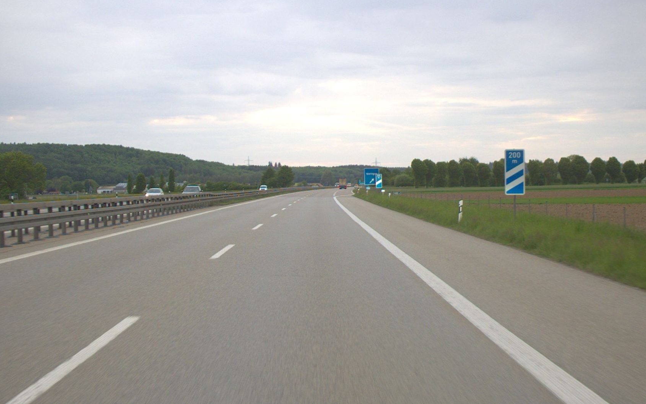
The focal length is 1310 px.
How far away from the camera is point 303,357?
38.5 ft

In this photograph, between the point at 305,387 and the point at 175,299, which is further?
the point at 175,299

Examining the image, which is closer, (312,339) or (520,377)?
(520,377)

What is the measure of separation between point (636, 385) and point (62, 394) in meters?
4.36

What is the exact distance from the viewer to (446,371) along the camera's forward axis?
35.7 ft

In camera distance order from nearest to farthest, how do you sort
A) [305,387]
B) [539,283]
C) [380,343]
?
[305,387] → [380,343] → [539,283]

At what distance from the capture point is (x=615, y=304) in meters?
17.2

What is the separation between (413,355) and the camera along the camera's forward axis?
1196 centimetres

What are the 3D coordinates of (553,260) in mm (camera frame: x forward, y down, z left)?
(26388, 1167, -4629)

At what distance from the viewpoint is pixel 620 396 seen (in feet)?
31.5

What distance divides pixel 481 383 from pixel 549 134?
111 feet

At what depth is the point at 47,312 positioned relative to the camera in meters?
15.7

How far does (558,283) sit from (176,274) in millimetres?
6254

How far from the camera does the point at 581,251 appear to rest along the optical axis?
25.8m

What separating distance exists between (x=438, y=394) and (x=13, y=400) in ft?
10.0

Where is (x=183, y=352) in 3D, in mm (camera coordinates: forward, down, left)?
(12047, 1365, 1279)

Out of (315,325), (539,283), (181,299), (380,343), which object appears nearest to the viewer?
(380,343)

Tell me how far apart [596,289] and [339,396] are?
1077cm

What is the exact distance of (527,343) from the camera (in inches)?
504

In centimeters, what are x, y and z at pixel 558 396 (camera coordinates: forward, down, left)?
(959, 141, -171)

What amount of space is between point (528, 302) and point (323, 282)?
4.06 m

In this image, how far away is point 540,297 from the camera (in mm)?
17963

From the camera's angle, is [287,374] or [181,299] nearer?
[287,374]
